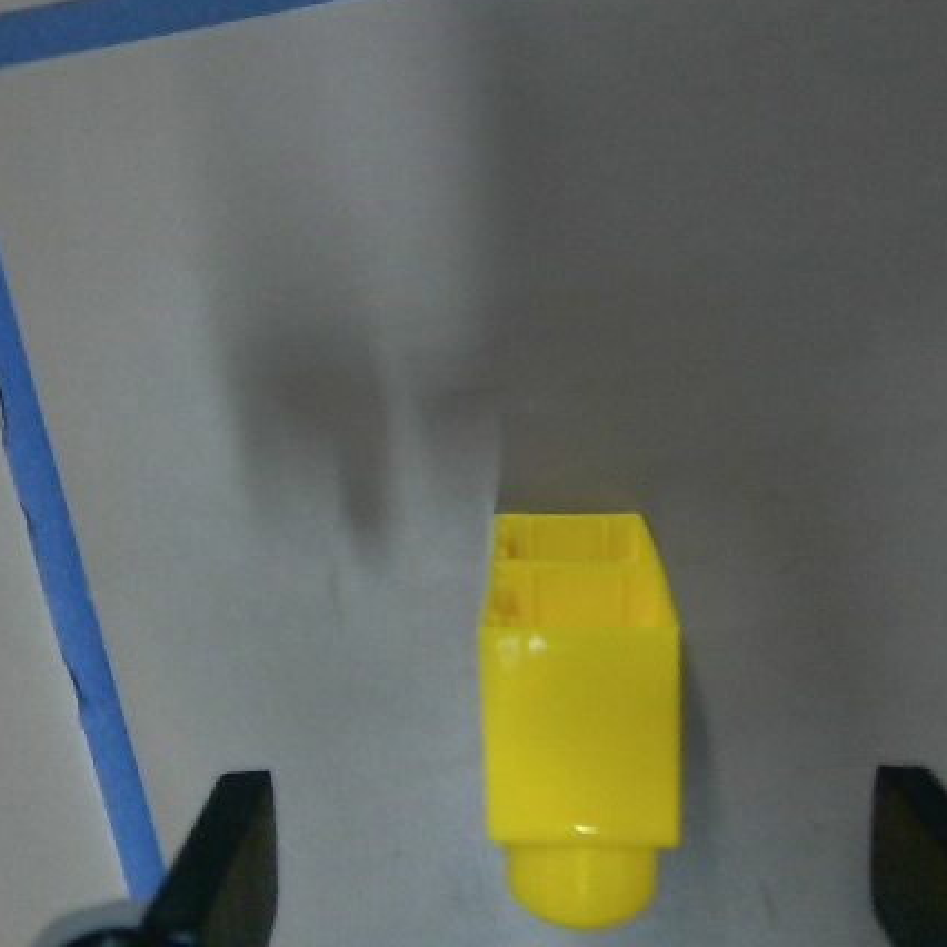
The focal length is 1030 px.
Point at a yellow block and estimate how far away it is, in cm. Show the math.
Position in the image: (579, 634)
Edges: (483, 721), (679, 721)
Span in the image = 679 − 483 = 196 px
Physical span ≈ 3.0 cm
Distance = focal length × physical span / span in the image = 1030 × 3.0 / 196 = 15.8 cm
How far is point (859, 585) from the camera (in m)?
0.21
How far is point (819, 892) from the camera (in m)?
0.22
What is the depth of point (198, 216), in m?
0.20
